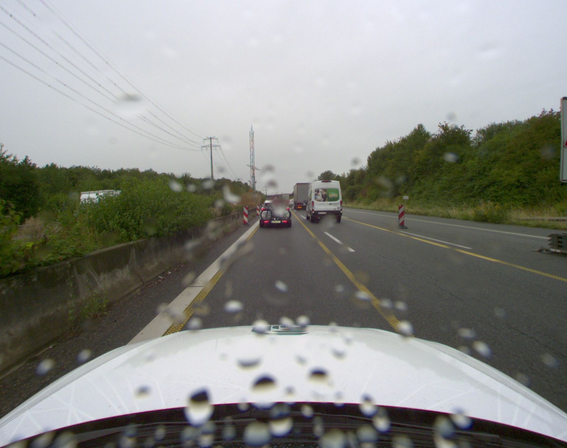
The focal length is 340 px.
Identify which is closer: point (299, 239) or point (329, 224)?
point (299, 239)

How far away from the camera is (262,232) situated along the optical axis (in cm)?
1595

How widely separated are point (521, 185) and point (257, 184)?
32.3m

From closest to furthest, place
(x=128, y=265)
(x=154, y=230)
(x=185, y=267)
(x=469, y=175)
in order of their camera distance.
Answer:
(x=128, y=265) → (x=154, y=230) → (x=185, y=267) → (x=469, y=175)

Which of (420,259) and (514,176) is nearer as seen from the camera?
(420,259)

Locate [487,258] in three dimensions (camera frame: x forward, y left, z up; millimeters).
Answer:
(8306, -4925, -804)

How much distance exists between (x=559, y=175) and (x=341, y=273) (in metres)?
5.96

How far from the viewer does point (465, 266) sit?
24.8ft

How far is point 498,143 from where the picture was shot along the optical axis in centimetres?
2981

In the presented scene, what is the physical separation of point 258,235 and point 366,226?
7.26m

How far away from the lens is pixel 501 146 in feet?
97.3

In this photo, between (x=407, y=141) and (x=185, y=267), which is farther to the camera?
(x=407, y=141)

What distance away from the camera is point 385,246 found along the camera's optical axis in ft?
35.1

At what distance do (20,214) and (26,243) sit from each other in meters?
0.32

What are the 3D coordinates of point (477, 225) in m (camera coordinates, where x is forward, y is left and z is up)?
(17.81, -10.08, -0.05)

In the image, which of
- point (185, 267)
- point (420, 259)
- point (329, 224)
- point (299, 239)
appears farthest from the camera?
point (329, 224)

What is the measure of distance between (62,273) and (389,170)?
57.6 metres

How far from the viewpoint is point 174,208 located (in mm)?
8404

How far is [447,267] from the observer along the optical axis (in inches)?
290

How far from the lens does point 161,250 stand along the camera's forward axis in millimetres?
7442

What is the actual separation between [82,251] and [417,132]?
172 feet

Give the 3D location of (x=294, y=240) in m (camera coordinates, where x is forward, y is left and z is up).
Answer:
(12.85, -0.40, -0.57)

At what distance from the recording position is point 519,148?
25518 millimetres
